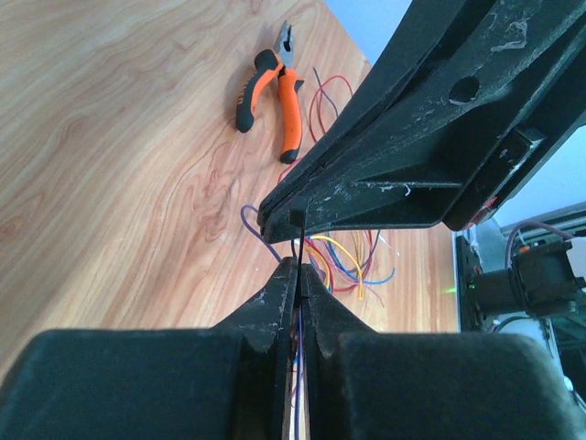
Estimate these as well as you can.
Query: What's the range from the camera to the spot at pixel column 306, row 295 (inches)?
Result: 4.1 in
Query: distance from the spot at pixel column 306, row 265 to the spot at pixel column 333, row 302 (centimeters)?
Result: 4.1 cm
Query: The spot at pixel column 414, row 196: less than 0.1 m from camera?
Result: no
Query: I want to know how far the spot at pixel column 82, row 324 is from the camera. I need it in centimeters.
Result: 16.0 cm
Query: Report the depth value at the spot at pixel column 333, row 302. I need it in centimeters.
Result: 9.8 cm
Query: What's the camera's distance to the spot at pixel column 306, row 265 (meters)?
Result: 0.137 m
